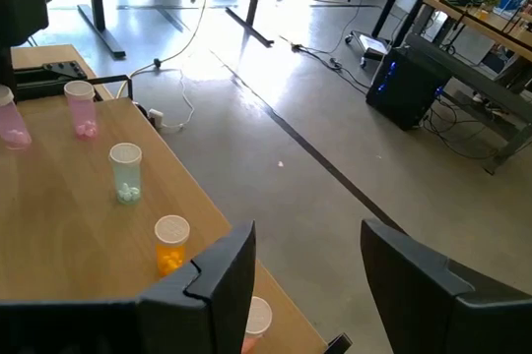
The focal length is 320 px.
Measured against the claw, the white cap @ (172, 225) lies left.
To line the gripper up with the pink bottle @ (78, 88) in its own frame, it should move 22 cm to the left and 3 cm up.
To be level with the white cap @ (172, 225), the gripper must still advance 13 cm.
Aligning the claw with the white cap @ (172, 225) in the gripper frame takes 10 cm to the left and 7 cm down.
